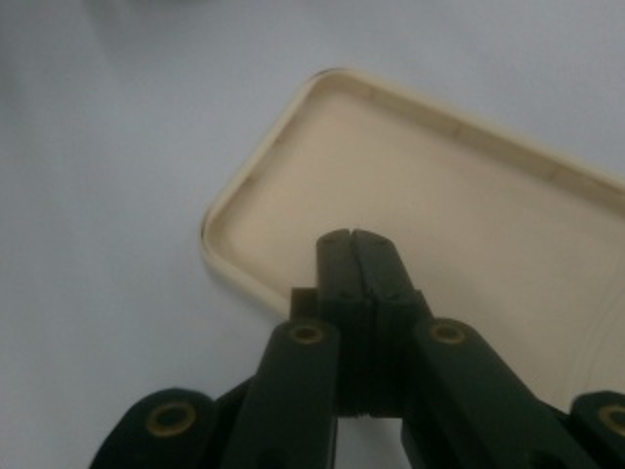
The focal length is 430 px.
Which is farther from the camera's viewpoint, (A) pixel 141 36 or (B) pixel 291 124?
(A) pixel 141 36

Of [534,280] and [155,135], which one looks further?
[155,135]

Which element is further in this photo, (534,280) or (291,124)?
(291,124)

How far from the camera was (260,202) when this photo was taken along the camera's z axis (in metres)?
0.136

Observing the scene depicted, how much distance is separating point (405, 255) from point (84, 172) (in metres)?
0.115

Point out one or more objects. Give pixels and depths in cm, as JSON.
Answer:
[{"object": "case", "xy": [485, 194], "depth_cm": 12.7}]

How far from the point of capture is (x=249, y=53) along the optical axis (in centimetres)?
15.8

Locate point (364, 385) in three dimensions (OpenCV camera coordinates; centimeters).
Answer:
(0.9, 2.7, 7.6)

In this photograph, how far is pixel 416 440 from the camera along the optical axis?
70 mm

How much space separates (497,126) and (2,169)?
175mm

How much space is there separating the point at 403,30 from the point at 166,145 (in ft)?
0.308

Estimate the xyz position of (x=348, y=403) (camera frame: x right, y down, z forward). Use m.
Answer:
(0.007, 0.031, 0.077)

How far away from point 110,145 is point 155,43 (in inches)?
1.82

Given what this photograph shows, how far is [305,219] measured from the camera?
0.133 m

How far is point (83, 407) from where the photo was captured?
123mm

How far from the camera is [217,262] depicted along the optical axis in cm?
13.0

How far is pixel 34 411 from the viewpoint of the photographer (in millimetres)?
125

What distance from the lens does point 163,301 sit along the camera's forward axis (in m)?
0.131
